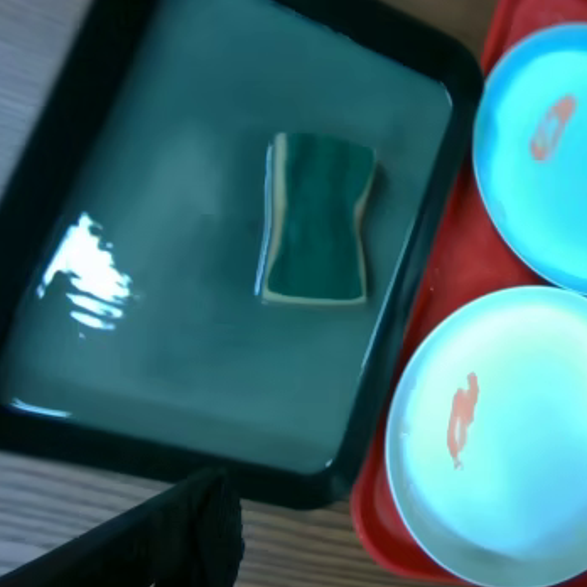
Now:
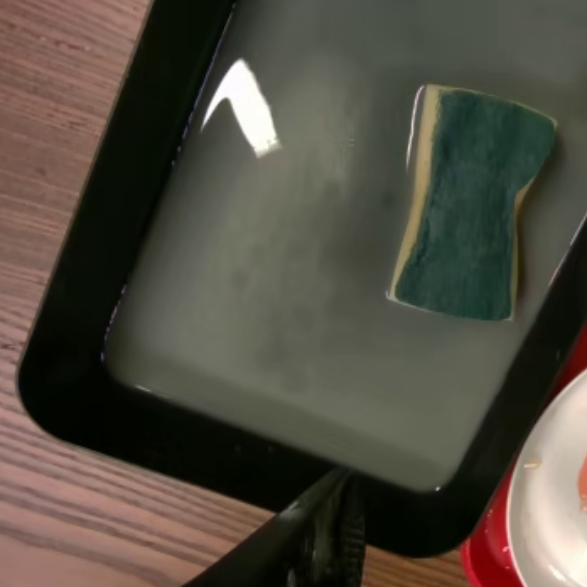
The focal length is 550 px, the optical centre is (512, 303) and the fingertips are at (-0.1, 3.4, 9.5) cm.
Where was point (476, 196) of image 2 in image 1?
[322, 206]
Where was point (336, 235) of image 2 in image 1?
[211, 256]
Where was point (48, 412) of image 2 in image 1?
out of view
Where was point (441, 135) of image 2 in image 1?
[290, 164]
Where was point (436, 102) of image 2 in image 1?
[284, 140]
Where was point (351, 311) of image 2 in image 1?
[228, 317]
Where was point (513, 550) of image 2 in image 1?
[406, 521]
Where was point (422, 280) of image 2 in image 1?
[288, 273]
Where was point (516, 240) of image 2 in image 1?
[360, 242]
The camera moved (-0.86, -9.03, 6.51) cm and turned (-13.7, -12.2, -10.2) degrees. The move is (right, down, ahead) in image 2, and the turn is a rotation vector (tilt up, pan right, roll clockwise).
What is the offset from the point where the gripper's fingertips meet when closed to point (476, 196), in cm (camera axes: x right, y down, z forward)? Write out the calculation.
Match in image 1: (322, 206)
Lens distortion: small
Corrected for the turn = (322, 206) rotated by (13.7, 12.2, 10.2) degrees = (468, 46)
Parallax in y = 46 - 196 = -150 px
Pixels from centre = 46 - 303 = -257 px
Depth = (focal length * move down - pixels from centre * move ahead) / parallax = (550 * (-9.03) - (-257) * 6.51) / (-150) = (-4966.5 - (-1673.07)) / (-150) = -3293.43 / (-150) = 22.0 cm
Right of the camera = (x - centre x) * depth / focal length = (476 - 512) * 22.0 / 550 = -1.4 cm
Down from the camera = (y - centre y) * depth / focal length = (196 - 303) * 22.0 / 550 = -4.3 cm
From the fingertips = (right, down, depth) - fingertips = (-1.4, -4.3, 22.0) - (-0.1, 3.4, 9.5) = (-1.3, -7.7, 12.5) cm
Between the fingers? no
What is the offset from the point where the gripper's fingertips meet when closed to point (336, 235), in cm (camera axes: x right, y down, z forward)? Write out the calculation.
Match in image 1: (211, 256)
Lens distortion: small
Corrected for the turn = (211, 256) rotated by (13.7, 12.2, 10.2) degrees = (360, 86)
Parallax in y = 86 - 235 = -149 px
Pixels from centre = 86 - 303 = -217 px
Depth = (focal length * move down - pixels from centre * move ahead) / parallax = (550 * (-9.03) - (-217) * 6.51) / (-149) = (-4966.5 - (-1412.67)) / (-149) = -3553.83 / (-149) = 23.9 cm
Right of the camera = (x - centre x) * depth / focal length = (336 - 512) * 23.9 / 550 = -7.6 cm
Down from the camera = (y - centre y) * depth / focal length = (235 - 303) * 23.9 / 550 = -3.0 cm
From the fingertips = (right, down, depth) - fingertips = (-7.6, -3.0, 23.9) - (-0.1, 3.4, 9.5) = (-7.5, -6.4, 14.4) cm
Between the fingers? no
